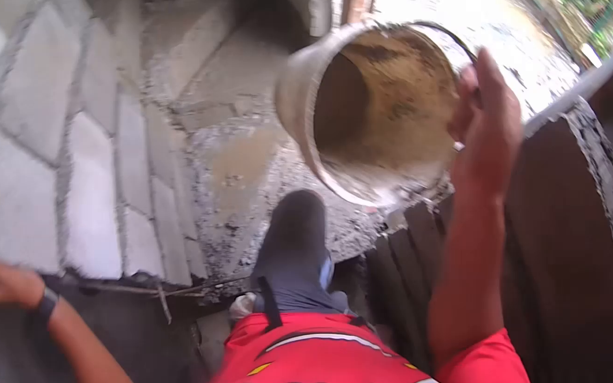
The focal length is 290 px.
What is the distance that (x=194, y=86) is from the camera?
46.14 inches

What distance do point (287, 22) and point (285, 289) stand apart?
1.320 metres

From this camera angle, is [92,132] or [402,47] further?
[92,132]

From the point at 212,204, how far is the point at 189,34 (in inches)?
31.69

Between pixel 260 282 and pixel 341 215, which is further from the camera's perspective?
pixel 341 215

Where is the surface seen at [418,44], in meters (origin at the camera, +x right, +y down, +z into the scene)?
(0.203, -0.251, 0.425)

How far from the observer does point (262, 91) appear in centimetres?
130.4

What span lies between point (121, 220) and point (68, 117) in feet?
0.969

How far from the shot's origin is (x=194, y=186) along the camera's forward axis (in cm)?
128.3

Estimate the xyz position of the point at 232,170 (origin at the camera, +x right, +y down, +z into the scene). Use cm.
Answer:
(-35.4, -9.8, 133.0)

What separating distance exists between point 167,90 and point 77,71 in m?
0.623

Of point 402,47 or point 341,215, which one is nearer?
point 402,47

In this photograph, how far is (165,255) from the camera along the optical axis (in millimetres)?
817

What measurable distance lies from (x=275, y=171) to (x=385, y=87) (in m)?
0.797

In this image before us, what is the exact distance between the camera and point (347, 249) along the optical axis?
1259 millimetres

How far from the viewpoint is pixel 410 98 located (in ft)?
1.949

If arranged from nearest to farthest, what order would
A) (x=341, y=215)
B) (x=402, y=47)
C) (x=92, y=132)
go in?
(x=402, y=47)
(x=92, y=132)
(x=341, y=215)

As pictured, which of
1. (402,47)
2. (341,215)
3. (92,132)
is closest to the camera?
(402,47)

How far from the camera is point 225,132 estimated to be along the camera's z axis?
137.8 cm

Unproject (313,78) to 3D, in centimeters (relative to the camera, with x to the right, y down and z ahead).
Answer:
(1.1, -15.0, 36.1)

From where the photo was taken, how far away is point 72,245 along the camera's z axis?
1.303ft

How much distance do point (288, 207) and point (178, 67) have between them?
918 millimetres

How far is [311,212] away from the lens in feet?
2.225
